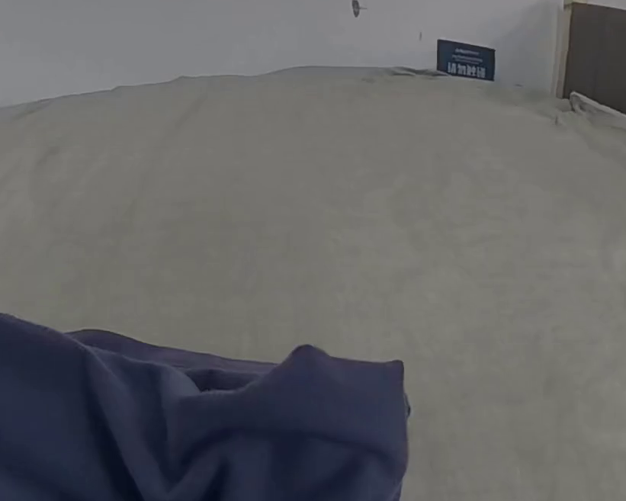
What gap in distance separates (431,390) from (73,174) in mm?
357

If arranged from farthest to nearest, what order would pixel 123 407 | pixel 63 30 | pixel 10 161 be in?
1. pixel 63 30
2. pixel 10 161
3. pixel 123 407

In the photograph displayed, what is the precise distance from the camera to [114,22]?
964 mm

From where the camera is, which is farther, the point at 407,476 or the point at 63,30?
the point at 63,30

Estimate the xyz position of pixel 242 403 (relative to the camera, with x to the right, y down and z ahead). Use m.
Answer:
(-0.018, 0.041, 0.110)

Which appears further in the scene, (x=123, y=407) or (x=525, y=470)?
(x=525, y=470)

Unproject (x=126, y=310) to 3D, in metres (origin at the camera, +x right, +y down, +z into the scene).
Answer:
(-0.092, 0.029, 0.200)

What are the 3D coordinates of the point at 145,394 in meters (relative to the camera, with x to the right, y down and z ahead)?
(-0.047, 0.041, 0.112)

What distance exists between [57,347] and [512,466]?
0.557ft

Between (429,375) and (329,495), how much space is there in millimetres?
95

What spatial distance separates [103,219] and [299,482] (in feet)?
0.81

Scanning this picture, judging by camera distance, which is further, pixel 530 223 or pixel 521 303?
pixel 530 223

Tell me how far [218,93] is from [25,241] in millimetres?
541

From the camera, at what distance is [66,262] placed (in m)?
0.23

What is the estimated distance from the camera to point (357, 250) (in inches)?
10.57

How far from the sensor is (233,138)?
453 millimetres

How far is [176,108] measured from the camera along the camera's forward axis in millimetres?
604

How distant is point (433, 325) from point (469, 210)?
0.508 ft

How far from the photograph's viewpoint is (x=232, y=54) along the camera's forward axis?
105.5 centimetres

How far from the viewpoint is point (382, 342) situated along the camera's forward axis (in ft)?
0.66

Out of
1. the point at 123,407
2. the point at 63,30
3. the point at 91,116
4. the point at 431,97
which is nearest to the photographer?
the point at 123,407

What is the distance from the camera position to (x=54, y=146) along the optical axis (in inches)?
17.81

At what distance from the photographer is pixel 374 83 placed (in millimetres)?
852
